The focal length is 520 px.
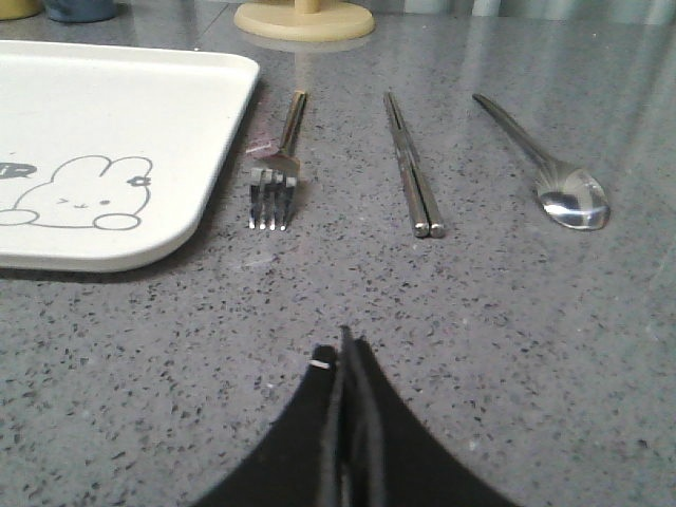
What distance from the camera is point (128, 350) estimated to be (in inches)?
7.03

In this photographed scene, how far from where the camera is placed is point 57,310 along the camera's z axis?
193 millimetres

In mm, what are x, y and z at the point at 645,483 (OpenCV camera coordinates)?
(88, 68, 148)

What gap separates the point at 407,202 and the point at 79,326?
158mm

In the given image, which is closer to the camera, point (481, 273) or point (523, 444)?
point (523, 444)

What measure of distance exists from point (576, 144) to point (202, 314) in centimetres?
26.5

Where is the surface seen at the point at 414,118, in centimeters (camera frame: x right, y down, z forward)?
(5.5, -8.5, 36.0)

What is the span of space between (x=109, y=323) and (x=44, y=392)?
0.032 meters

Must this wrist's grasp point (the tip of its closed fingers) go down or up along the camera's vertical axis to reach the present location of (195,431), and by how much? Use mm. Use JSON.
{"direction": "down", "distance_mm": 24}

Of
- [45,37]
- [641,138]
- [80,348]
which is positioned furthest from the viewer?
[45,37]

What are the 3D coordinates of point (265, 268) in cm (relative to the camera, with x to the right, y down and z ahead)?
(-2.9, 1.2, 21.8)

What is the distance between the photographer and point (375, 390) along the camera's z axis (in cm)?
9.1

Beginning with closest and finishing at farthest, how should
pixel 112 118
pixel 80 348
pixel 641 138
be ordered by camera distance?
pixel 80 348 < pixel 112 118 < pixel 641 138

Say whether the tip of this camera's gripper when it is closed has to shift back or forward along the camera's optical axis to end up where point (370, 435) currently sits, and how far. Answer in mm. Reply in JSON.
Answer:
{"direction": "back", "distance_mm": 39}

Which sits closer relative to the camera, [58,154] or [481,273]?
[481,273]

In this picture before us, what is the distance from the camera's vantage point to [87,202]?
0.820 feet

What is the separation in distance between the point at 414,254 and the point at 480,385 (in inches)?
2.87

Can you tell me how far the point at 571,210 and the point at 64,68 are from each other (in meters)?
0.369

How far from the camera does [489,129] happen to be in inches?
13.81

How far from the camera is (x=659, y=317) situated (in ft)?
0.673

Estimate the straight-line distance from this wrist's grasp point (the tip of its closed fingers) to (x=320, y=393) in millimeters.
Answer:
27

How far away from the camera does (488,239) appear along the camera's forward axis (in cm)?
24.4

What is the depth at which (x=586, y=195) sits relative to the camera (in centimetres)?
26.9

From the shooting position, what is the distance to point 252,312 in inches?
7.73

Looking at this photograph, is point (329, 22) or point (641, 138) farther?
point (329, 22)

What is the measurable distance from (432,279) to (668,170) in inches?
7.61

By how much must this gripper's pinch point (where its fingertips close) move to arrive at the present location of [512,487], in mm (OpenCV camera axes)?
(46, 36, 28)
